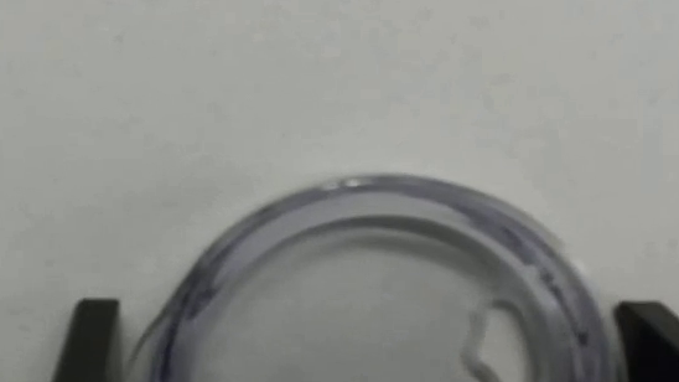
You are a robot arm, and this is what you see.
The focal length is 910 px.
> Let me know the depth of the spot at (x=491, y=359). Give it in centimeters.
Roughly 16.3 cm
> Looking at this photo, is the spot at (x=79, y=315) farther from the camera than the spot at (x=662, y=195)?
No
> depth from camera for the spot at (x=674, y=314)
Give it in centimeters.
Roughly 16.7 cm
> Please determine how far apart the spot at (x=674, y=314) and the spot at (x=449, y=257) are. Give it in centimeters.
Roughly 4.0 cm
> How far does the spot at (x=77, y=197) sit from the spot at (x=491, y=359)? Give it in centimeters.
Roughly 7.7 cm
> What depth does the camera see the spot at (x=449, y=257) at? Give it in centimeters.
Roughly 15.9 cm
